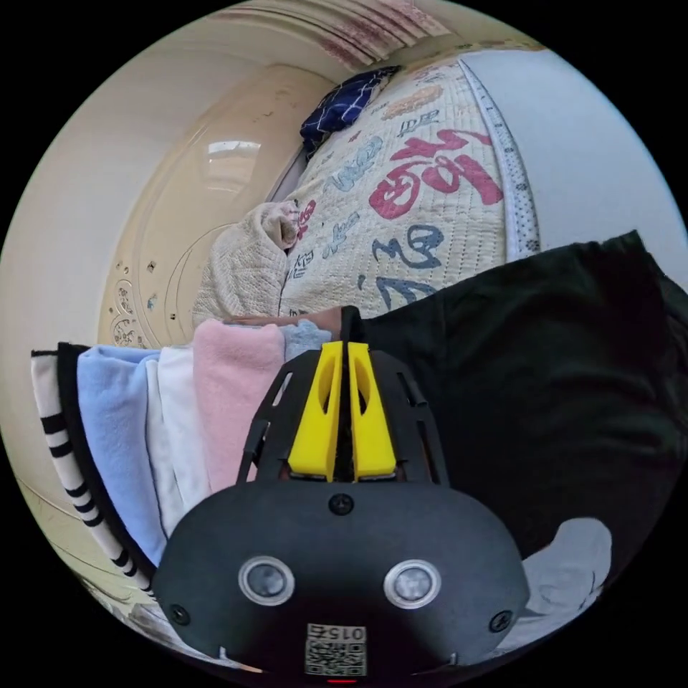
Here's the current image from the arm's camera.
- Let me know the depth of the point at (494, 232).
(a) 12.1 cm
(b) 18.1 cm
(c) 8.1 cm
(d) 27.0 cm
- (b) 18.1 cm
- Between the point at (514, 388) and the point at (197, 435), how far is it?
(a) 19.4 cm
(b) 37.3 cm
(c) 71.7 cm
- (b) 37.3 cm
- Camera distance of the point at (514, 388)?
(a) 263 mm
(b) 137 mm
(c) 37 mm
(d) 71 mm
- (b) 137 mm
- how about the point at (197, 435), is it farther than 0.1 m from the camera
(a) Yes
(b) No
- (a) Yes
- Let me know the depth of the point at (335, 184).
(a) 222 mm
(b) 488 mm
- (b) 488 mm
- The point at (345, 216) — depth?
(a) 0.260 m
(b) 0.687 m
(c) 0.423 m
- (c) 0.423 m
